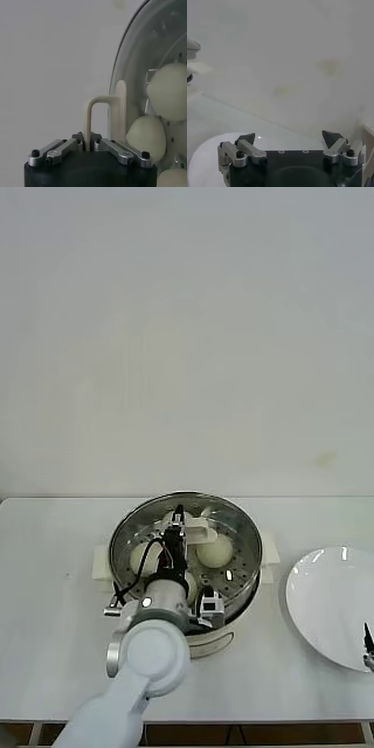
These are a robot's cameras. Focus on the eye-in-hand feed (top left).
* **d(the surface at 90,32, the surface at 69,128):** 30.0cm.
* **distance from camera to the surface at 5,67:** 46.9cm.
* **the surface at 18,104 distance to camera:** 49.6cm.
